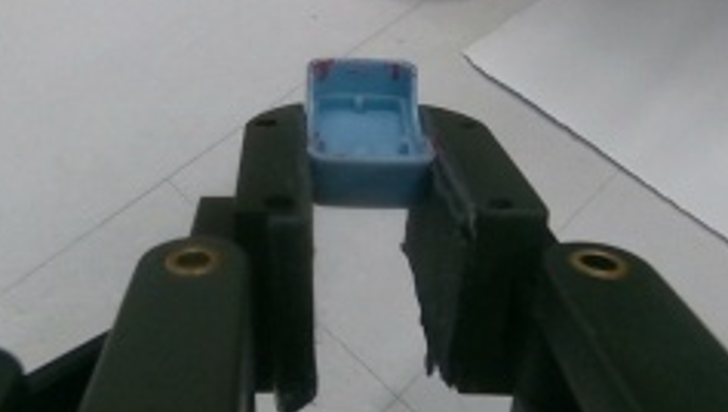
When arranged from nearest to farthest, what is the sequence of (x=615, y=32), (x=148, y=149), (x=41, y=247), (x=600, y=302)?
(x=600, y=302), (x=41, y=247), (x=148, y=149), (x=615, y=32)

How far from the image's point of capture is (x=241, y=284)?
0.074 metres

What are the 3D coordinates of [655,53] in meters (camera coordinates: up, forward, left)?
(0.051, 0.235, -0.098)

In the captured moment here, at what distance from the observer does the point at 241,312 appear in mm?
70

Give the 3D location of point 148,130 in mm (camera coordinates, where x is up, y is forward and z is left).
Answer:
(24, 205, 68)

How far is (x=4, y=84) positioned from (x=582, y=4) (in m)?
0.203

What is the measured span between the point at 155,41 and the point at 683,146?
17.5cm

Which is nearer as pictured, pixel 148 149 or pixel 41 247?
pixel 41 247

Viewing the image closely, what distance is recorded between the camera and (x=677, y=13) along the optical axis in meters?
0.248

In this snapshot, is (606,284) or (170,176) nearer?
(606,284)

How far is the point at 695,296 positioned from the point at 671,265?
10mm

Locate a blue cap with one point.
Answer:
[364,136]

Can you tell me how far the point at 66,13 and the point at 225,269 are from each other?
0.199 meters

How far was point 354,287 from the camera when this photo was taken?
17.7 centimetres

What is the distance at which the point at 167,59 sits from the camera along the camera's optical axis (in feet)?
0.733

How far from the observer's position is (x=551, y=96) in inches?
8.69

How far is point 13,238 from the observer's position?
180mm

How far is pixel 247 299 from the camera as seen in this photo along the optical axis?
7.3cm
